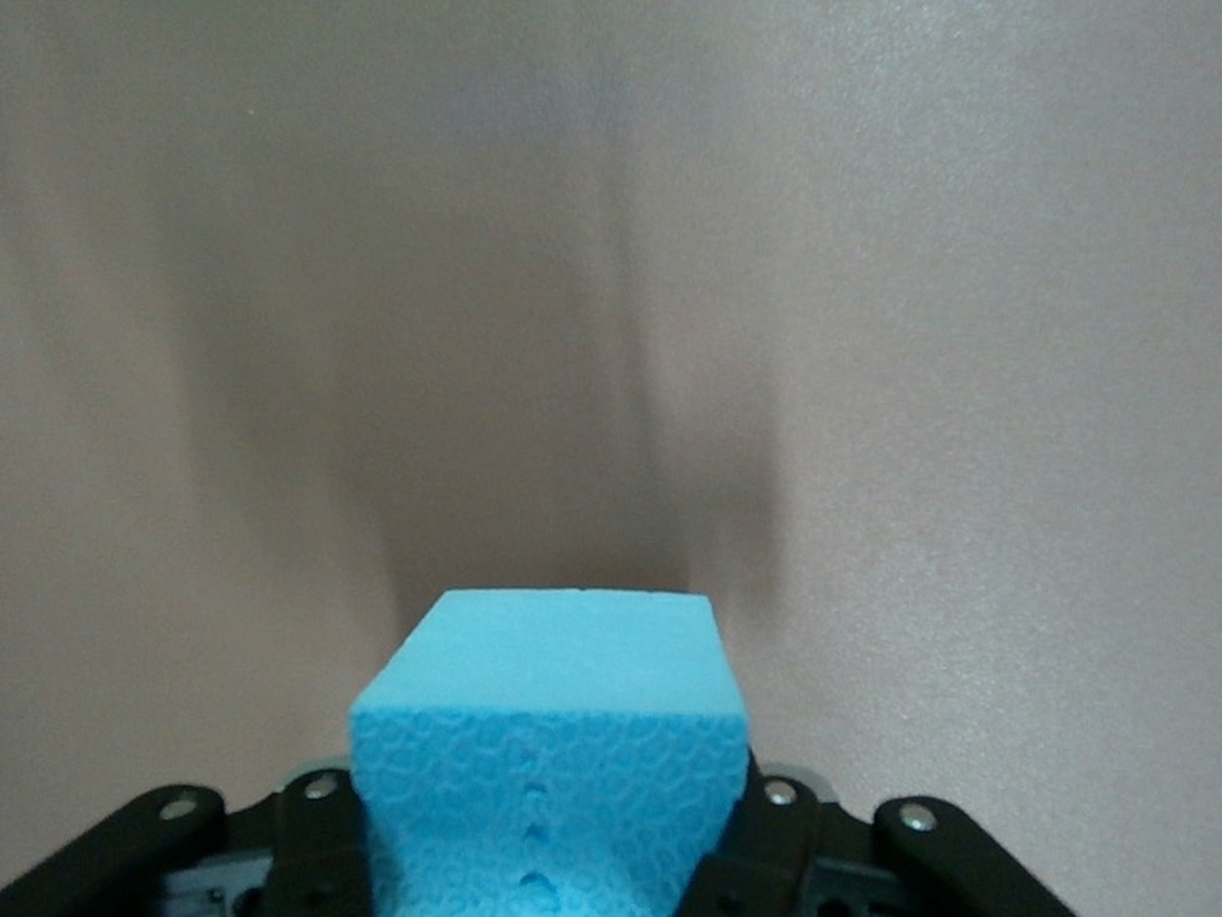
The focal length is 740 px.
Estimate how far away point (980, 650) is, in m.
0.168
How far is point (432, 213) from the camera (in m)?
0.173
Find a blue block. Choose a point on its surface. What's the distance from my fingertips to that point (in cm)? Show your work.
Where the fingertips would meet: pixel (570, 746), depth ≈ 16.4 cm
Blue block: pixel (548, 740), depth ≈ 10.4 cm
Forward = object depth - fingertip depth = 10.4 - 16.4 = -6.0 cm
Right of the fingertips ≈ 0.1 cm
Down from the fingertips ≈ -2.4 cm
Straight-line distance = √(forward² + right² + down²) = √((-6.0)² + 0.1² + (-2.4)²) = 6.5 cm
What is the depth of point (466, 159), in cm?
17.0
